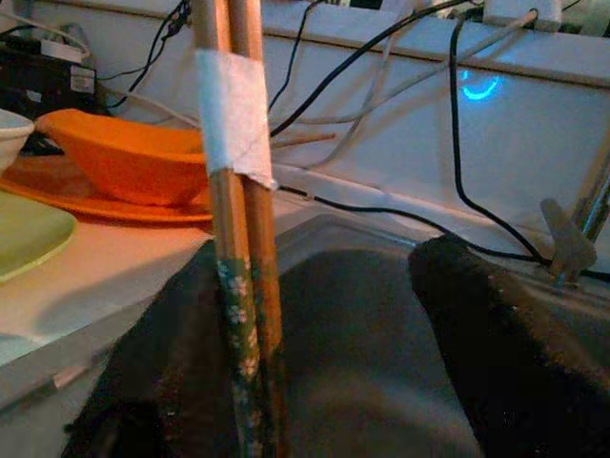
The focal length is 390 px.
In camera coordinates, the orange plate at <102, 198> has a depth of 33.5 cm.
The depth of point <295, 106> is 48.7 cm.
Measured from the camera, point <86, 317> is 18.4 cm away.
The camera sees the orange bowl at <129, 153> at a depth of 28.5 cm.
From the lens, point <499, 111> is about 41.7 cm away.
